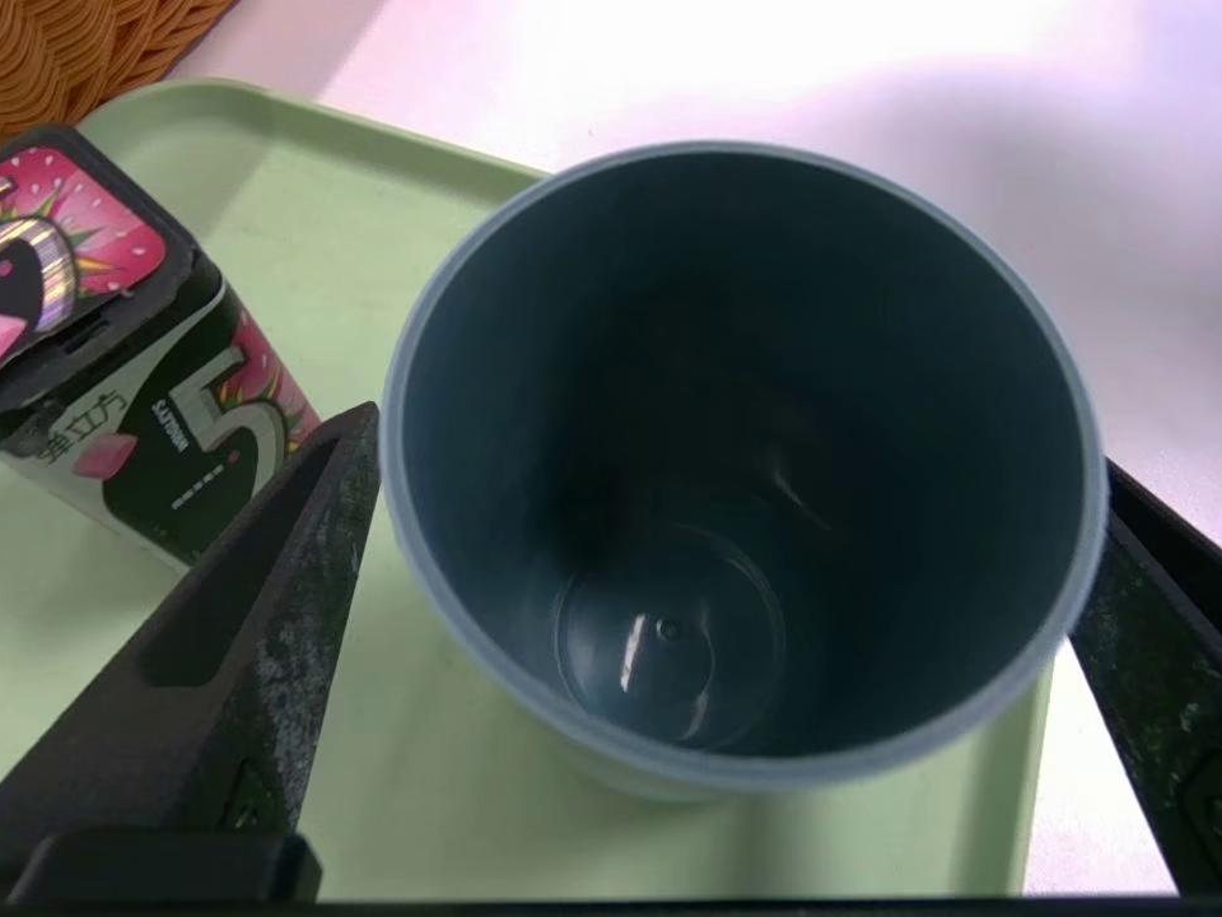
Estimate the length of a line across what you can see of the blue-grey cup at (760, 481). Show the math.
Actual span: about 6.8 cm
Edge pixels: (487, 219), (999, 710)
Span in the image = sqrt((999 - 487)^2 + (710 - 219)^2) = 709 px
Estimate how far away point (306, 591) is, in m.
0.090
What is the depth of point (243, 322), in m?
0.134
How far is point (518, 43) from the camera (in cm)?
25.8
